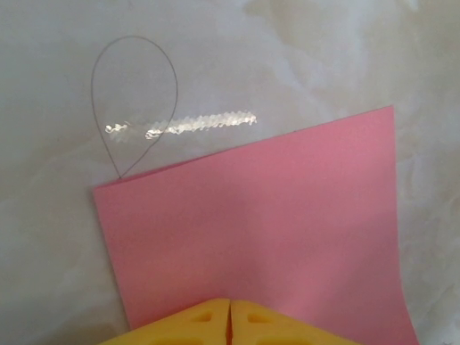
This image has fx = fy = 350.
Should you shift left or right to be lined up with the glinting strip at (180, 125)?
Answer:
Left
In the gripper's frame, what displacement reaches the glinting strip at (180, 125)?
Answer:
Left 1.1 cm, up 5.0 cm, forward 0.7 cm
